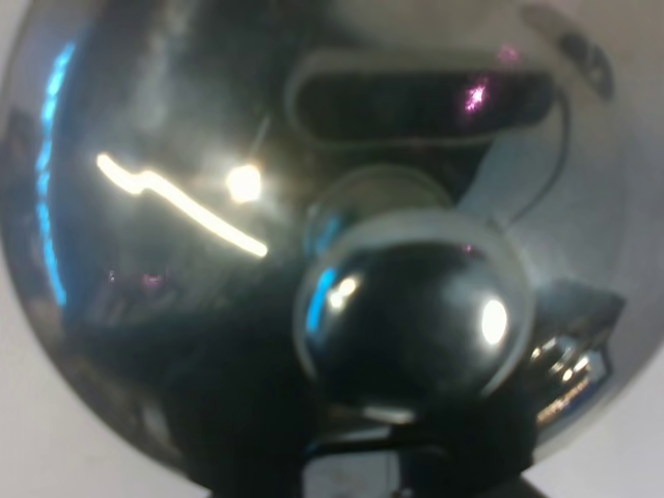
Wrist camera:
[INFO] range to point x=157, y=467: 17.9 cm
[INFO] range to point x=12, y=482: 17.6 cm
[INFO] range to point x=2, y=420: 17.3 cm
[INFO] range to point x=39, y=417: 17.4 cm
